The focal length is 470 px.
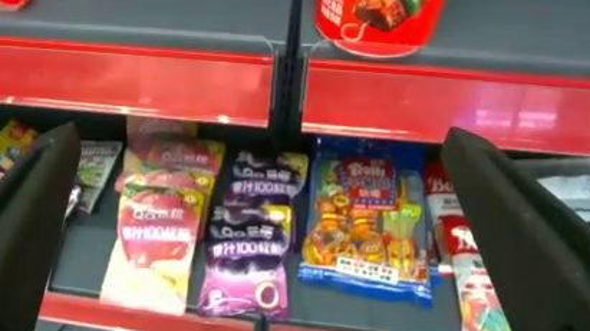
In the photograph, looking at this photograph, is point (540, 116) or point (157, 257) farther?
point (157, 257)

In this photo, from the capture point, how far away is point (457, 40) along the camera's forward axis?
264 millimetres

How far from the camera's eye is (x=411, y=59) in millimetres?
254

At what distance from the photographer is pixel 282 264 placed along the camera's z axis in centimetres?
60.5

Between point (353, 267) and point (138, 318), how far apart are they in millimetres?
276

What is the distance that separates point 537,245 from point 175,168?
61.2 cm

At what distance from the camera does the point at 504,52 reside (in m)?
0.259

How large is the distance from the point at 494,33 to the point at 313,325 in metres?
0.418

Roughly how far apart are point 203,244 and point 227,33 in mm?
411

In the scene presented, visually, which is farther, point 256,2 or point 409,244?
point 409,244

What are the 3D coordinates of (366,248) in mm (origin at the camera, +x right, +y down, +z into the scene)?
(88, 105, 613)

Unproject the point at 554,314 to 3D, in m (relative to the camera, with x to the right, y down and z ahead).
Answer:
(0.045, 0.026, 0.090)

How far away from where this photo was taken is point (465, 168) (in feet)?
0.393

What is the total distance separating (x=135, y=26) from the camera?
0.257 meters

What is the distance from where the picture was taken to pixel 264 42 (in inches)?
10.11

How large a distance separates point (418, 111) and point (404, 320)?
0.403 m

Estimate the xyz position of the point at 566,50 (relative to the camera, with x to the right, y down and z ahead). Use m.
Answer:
(0.139, -0.060, 0.265)

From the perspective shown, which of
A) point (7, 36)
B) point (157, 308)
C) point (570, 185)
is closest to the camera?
point (7, 36)

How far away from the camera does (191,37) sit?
255 millimetres

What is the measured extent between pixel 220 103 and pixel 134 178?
0.428 m

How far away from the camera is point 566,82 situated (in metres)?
0.258

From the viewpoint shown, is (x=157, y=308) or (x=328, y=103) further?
(x=157, y=308)

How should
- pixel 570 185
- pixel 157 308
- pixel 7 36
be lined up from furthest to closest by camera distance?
pixel 570 185 → pixel 157 308 → pixel 7 36
